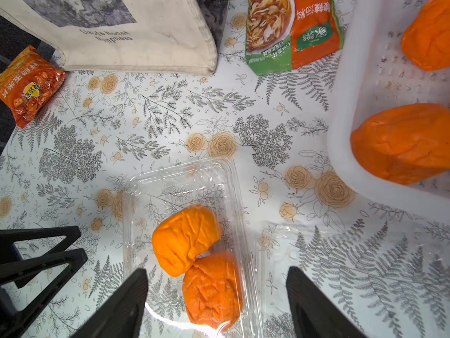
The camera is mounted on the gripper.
The cloth bag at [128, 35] sits 339 millimetres from the gripper's fingertips.
The remaining forward travel before the fingers are even with the white basket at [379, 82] is 182 millimetres.
From the hand's current position, the white basket is to the right.
Horizontally, the container at [199, 182] is offset from the gripper to the left.
The container at [199, 182] lies at roughly 266 millimetres from the camera.
In the wrist camera image, pointing straight at the white basket requires the gripper to move up.
